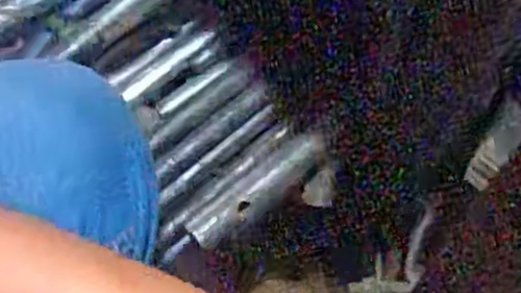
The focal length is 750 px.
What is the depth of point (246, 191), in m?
0.505
